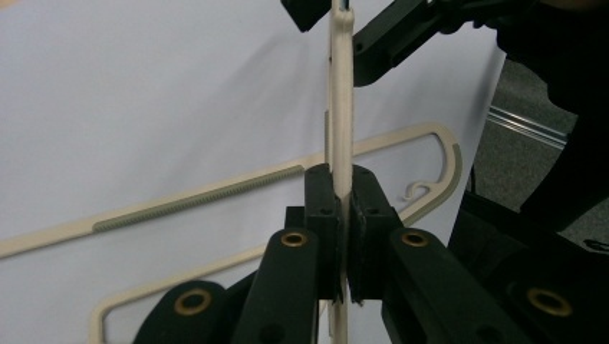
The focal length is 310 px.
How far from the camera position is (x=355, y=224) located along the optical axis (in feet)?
0.277

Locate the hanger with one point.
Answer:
(341, 93)

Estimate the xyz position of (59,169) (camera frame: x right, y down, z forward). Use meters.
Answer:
(-0.187, -0.002, 0.235)

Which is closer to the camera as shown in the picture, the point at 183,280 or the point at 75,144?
the point at 183,280

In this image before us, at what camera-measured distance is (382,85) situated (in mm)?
304

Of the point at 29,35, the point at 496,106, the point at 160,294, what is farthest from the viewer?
the point at 496,106

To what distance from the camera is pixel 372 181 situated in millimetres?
97

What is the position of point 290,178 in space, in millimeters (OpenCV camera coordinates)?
(-11, 5, 242)

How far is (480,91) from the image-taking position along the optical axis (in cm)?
30.8

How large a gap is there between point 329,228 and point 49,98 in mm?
311

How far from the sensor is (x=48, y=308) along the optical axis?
0.184 metres

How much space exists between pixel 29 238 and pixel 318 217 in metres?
0.226

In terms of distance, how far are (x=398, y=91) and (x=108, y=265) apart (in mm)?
277

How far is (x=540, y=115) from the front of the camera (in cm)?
120.1

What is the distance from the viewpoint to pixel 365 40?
10.2 centimetres

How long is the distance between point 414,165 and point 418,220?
49mm

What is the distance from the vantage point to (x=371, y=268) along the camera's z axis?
0.266ft

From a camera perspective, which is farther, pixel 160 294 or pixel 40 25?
pixel 40 25
